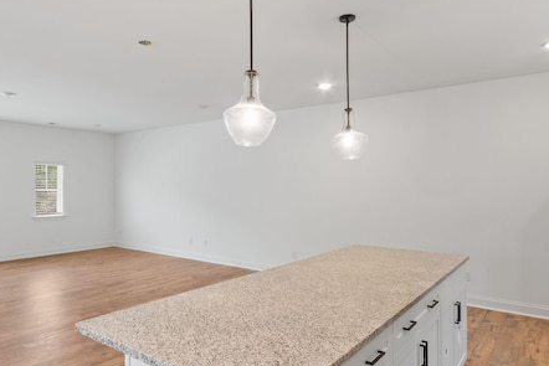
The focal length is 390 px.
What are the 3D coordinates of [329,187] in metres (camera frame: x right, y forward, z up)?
(0.79, 5.75, -0.08)

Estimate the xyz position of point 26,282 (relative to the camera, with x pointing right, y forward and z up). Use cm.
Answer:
(-363, 532, -146)

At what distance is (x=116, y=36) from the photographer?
3.07 m

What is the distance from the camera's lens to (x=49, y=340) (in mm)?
3297

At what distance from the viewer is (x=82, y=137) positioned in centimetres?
812

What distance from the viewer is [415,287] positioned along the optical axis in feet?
6.89

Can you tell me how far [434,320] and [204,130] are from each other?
5.68 meters

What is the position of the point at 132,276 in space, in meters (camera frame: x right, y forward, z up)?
(-2.24, 5.85, -1.46)

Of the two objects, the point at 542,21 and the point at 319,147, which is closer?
the point at 542,21

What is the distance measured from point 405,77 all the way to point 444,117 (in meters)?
0.85

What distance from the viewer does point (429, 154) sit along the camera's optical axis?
501 centimetres

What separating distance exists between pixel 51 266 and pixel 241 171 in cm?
374

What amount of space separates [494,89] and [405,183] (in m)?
1.43

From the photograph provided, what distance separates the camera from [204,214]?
23.5 feet

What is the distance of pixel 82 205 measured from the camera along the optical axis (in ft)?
26.6

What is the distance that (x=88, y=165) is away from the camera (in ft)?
27.0

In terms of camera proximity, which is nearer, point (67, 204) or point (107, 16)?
point (107, 16)

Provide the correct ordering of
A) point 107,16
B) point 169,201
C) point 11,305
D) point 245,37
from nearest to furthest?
1. point 107,16
2. point 245,37
3. point 11,305
4. point 169,201

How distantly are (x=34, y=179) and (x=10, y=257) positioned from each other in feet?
5.10

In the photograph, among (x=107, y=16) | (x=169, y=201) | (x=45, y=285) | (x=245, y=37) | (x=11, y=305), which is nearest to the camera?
(x=107, y=16)

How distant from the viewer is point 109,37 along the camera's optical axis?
122 inches

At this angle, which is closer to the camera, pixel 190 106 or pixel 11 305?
pixel 11 305

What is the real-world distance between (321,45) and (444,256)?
6.56 ft
